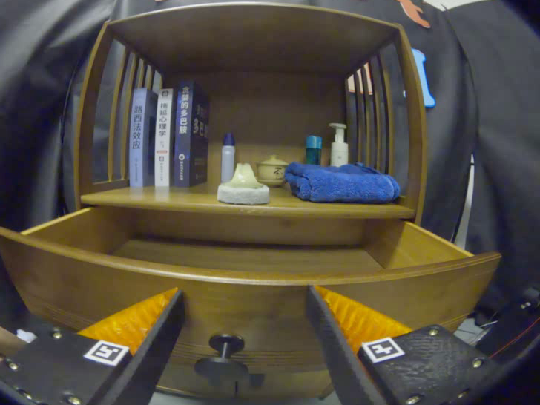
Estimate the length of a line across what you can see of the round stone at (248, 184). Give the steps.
Real size ≈ 6.2 cm
Opposite edges: (221, 183), (264, 185)
Apparent size = sqrt((264 - 221)^2 + (185 - 183)^2) = 43 px
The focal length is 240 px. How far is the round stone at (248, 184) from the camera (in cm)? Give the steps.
Depth = focal length * real size / apparent size = 240 * 6.2 / 43 = 34.6 cm
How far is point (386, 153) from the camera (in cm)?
41.1
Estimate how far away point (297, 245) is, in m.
0.477
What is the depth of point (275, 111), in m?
0.638
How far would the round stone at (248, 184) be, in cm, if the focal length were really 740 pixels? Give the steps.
Depth = focal length * real size / apparent size = 740 * 6.2 / 43 = 106.7 cm
